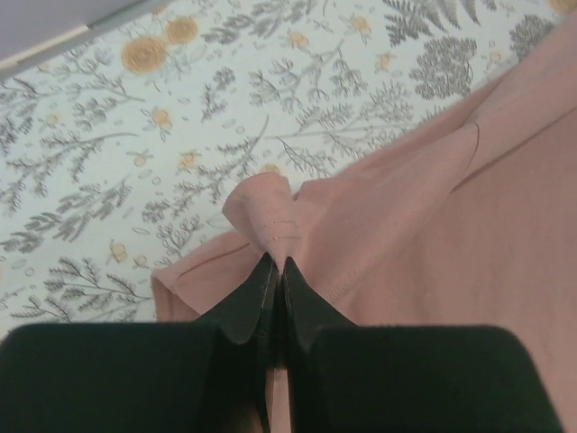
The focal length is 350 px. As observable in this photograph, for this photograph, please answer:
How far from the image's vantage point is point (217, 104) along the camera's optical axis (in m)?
0.298

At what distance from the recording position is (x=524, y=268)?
0.256 m

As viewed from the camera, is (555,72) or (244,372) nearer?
(244,372)

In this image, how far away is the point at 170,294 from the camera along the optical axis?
258mm

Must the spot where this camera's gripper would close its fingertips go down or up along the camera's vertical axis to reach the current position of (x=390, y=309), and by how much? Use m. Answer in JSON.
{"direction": "down", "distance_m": 0.046}

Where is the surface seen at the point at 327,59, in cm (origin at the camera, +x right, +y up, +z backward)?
(4.0, 14.0, -30.6)

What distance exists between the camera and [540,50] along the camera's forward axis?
0.288 metres

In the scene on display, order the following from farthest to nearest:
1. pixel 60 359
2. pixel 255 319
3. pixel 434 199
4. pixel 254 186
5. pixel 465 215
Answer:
pixel 465 215 → pixel 434 199 → pixel 254 186 → pixel 255 319 → pixel 60 359

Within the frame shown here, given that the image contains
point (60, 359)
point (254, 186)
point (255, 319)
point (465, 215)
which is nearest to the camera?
point (60, 359)

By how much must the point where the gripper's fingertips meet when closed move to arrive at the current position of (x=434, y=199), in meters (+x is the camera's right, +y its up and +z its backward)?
(0.102, 0.031, -0.082)

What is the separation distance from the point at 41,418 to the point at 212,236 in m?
0.244

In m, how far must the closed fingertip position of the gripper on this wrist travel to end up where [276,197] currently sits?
0.036

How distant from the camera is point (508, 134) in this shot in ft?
0.877

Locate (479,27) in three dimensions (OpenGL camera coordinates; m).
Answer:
(0.176, 0.171, -0.311)

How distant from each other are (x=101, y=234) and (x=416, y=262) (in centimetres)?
23.9

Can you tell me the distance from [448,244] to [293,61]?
198mm

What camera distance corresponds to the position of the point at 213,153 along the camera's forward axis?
286mm

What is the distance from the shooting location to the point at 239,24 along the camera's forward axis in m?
0.317

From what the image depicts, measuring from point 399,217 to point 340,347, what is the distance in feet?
0.666

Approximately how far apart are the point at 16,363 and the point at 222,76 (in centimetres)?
30.7

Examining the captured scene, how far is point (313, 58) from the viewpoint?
1.006ft

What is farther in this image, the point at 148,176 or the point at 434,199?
the point at 148,176

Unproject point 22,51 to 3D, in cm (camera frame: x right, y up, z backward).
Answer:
(-23.7, 15.3, -31.9)

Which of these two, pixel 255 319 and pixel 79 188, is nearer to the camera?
pixel 255 319

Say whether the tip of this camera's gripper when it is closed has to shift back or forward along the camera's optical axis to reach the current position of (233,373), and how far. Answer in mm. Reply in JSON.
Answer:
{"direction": "back", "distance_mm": 103}

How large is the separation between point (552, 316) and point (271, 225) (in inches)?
8.81

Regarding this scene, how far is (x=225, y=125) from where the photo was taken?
0.292m
